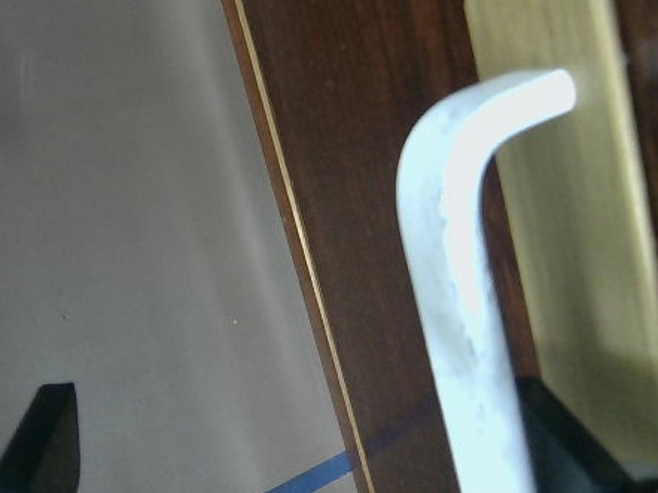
- lateral gap from the jaws to the handle at <463, 279>: right: 30 millimetres
- Wrist-cam up/down from the gripper's centerline toward the handle at <463, 279>: up
